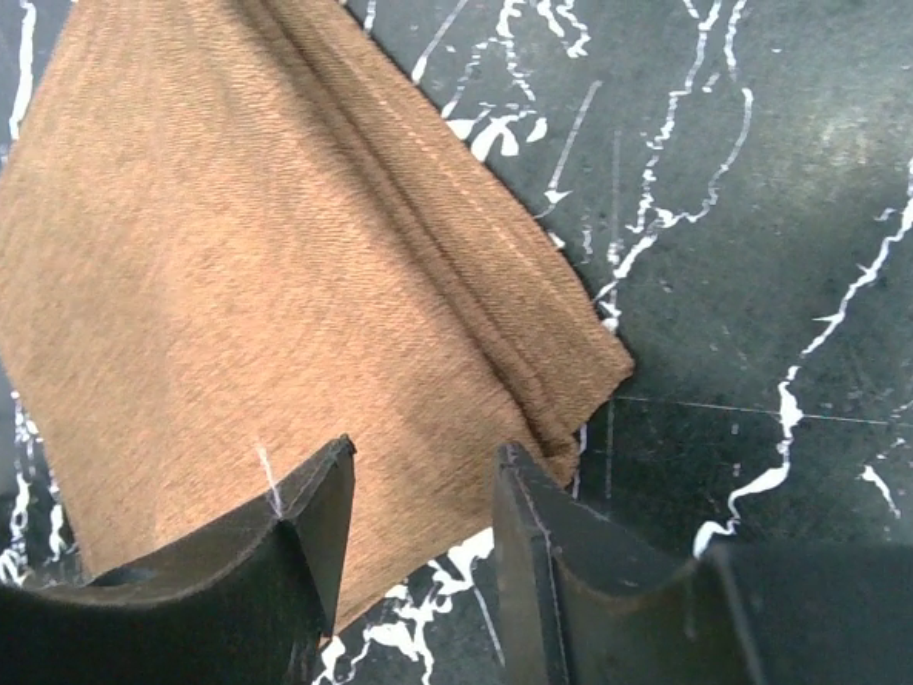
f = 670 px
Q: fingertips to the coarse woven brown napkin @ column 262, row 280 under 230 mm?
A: Yes.
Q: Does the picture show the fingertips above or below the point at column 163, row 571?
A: Above.
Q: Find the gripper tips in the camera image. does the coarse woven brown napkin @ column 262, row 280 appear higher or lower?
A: Higher.
